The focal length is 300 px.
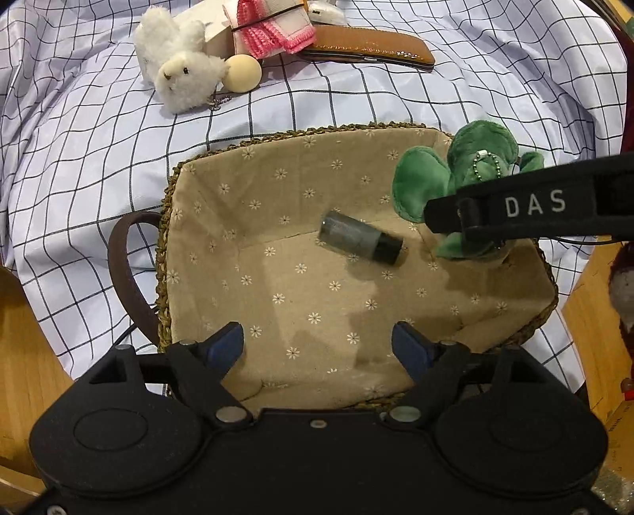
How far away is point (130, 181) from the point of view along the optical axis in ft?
0.64

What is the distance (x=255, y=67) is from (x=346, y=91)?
0.09 meters

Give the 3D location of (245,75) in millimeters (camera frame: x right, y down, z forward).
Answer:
(-66, -163, 220)

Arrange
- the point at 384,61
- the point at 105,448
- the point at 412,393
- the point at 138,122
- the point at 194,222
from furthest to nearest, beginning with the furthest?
1. the point at 384,61
2. the point at 138,122
3. the point at 194,222
4. the point at 412,393
5. the point at 105,448

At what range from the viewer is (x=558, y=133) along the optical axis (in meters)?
0.25

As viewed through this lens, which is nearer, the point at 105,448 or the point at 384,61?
the point at 105,448

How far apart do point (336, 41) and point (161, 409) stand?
342mm

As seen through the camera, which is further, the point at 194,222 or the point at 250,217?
the point at 250,217

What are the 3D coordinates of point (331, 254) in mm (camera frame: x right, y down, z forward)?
(10, -4, 258)

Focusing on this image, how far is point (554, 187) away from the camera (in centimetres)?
7.2

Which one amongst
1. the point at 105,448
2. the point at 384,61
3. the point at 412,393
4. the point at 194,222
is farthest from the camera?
the point at 384,61

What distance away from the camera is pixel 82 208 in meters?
0.19

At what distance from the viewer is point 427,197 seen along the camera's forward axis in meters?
0.15

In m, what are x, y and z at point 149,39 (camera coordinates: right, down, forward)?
(-0.148, -0.191, 0.170)

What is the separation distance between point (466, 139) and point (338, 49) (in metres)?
0.20

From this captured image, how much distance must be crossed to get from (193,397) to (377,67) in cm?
30.3

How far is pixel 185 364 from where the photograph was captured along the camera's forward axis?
0.08 metres

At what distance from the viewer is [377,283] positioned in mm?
243

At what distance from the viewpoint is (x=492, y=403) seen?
0.06 metres

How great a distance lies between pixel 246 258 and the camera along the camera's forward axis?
0.26 metres

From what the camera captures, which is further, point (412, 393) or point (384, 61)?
point (384, 61)

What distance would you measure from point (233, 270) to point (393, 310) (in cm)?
13.7

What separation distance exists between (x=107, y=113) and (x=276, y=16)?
0.648ft
